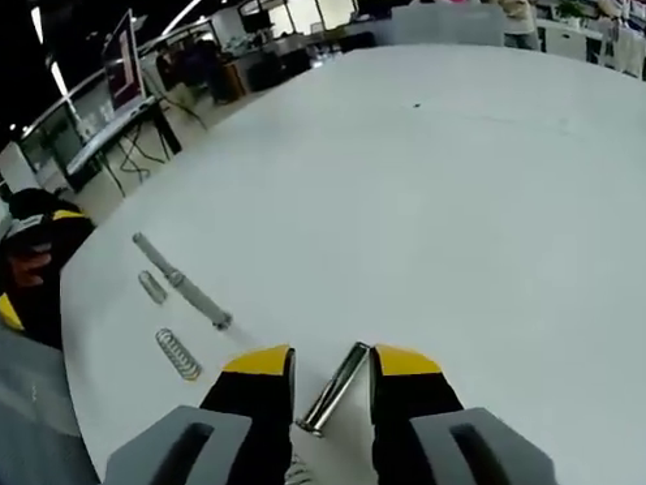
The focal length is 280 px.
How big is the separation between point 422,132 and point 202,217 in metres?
0.290

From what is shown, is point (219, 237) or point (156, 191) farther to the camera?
point (156, 191)

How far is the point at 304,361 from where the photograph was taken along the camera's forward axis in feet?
0.515

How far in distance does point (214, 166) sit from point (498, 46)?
3.165 feet

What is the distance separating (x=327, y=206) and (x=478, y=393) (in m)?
0.198

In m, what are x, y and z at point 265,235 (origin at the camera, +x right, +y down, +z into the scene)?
(-0.054, -0.007, 0.253)

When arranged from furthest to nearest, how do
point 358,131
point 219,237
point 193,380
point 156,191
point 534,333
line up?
point 156,191, point 358,131, point 219,237, point 193,380, point 534,333

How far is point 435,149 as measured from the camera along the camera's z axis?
271mm

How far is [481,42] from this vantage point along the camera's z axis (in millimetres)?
653

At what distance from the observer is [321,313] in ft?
0.584

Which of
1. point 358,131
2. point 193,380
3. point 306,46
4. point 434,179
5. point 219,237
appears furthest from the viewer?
point 306,46

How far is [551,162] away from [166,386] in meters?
0.404

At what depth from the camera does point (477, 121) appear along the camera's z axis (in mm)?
291

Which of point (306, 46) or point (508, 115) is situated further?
point (306, 46)

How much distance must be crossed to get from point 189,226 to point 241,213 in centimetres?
7.9

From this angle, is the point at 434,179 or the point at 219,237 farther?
the point at 219,237

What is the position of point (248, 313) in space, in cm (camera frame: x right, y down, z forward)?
(-5.5, 5.3, 19.5)

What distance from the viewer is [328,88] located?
56.2 cm

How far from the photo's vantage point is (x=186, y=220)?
325mm

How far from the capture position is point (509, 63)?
457 millimetres

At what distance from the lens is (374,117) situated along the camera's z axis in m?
0.372

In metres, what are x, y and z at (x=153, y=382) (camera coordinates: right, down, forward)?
(-0.136, 0.114, 0.170)

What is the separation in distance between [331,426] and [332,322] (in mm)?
67
